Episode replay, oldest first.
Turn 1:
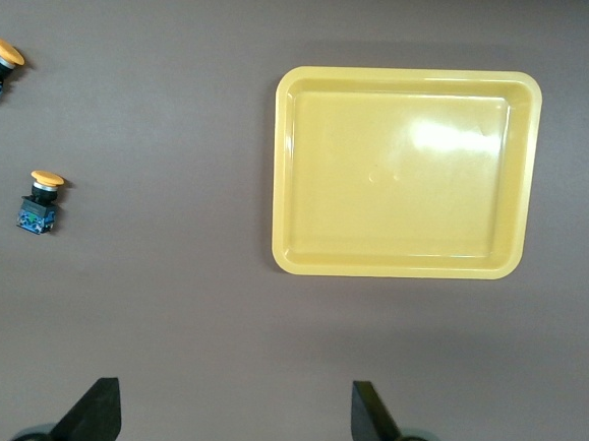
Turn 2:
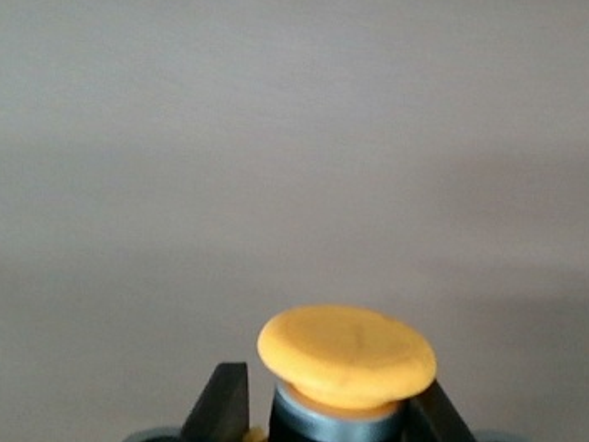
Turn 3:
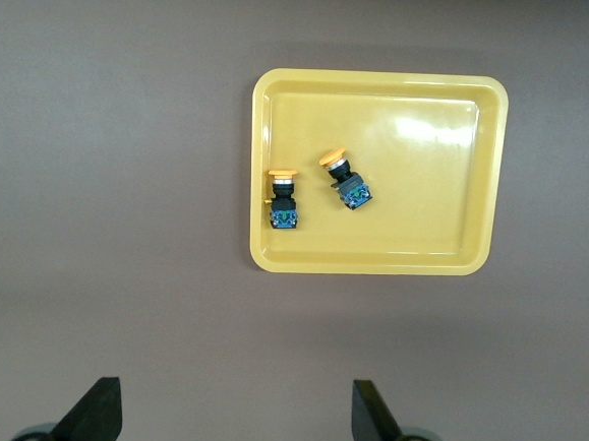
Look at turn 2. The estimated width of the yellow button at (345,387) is four centimetres.
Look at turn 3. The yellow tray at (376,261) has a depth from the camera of fifty-six centimetres.
